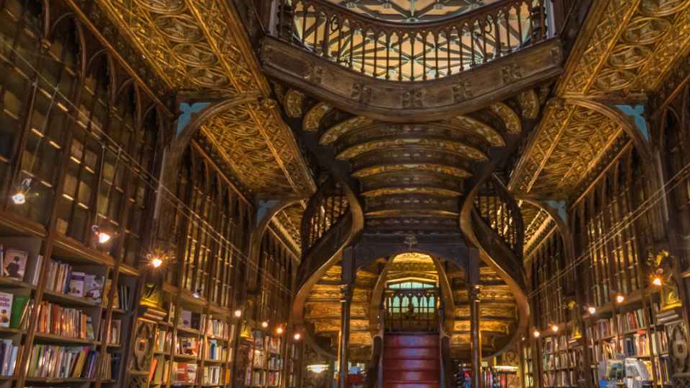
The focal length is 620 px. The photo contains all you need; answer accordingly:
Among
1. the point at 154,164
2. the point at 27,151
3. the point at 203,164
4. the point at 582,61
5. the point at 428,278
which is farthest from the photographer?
the point at 428,278

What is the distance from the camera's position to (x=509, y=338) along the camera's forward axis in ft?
43.6

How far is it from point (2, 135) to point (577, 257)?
8.19m

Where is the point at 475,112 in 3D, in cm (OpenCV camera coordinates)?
(150, -94, 692)

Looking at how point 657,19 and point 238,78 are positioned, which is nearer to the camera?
point 657,19

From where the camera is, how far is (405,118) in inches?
263

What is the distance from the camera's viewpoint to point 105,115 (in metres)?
5.91

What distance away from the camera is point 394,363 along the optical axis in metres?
10.2

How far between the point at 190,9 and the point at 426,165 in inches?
144

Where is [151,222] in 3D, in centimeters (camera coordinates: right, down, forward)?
(-199, 28, 667)

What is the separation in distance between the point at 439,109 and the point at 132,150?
3.18 meters

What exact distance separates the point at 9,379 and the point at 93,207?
1.59 m

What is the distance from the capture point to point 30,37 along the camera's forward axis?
4.78 meters

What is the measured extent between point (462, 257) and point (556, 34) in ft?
14.2

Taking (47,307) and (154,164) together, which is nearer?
(47,307)

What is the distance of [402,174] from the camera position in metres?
8.32

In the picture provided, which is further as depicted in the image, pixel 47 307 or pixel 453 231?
pixel 453 231

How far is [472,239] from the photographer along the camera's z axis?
359 inches

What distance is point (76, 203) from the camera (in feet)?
18.1

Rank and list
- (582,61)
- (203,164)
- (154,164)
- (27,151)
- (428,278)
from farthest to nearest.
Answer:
1. (428,278)
2. (203,164)
3. (154,164)
4. (582,61)
5. (27,151)

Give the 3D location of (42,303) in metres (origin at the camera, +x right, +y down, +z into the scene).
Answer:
(-2.29, 0.82, 5.02)

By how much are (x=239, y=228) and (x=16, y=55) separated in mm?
5751

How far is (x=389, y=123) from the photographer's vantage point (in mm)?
7317
